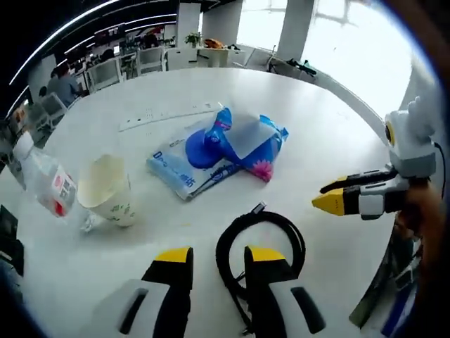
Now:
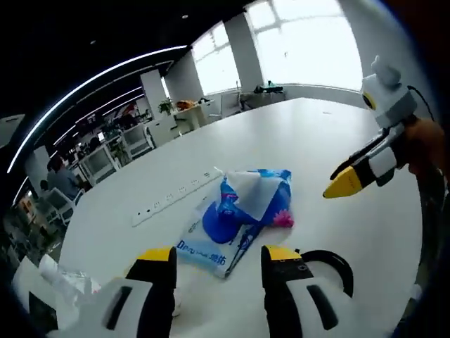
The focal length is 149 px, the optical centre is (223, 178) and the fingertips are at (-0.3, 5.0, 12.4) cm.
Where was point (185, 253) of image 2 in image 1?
[158, 163]
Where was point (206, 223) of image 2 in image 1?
[189, 145]
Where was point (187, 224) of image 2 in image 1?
[171, 139]
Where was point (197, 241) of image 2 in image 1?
[174, 158]
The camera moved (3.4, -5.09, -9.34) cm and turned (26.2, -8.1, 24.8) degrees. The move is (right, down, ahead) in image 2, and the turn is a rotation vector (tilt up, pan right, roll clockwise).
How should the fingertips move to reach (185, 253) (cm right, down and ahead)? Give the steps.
Match in image 1: (158, 163)
Lens distortion: too large to triangulate
Depth by eye ≈ 24.3 cm
Right of the camera ≈ -6.9 cm
Down from the camera ≈ 13.6 cm
From the fingertips = (right, down, depth) − fingertips = (-6.9, 13.6, 24.3) − (-0.3, 5.0, 12.4) = (-6.6, 8.6, 11.9) cm
Between the fingers? no
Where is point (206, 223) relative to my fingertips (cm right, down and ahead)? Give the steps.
Match in image 1: (189, 145)
Lens distortion: small
Corrected for the turn = (189, 145) rotated by (-26.2, 8.1, -24.8) degrees = (214, 225)
Disparity in x = 214 − 206 = 8 px, too small to triangulate
Depth by eye ≈ 28.5 cm
Right of the camera ≈ -3.4 cm
Down from the camera ≈ 8.9 cm
From the fingertips = (right, down, depth) − fingertips = (-3.4, 8.9, 28.5) − (-0.3, 5.0, 12.4) = (-3.1, 3.9, 16.1) cm
Between the fingers? no
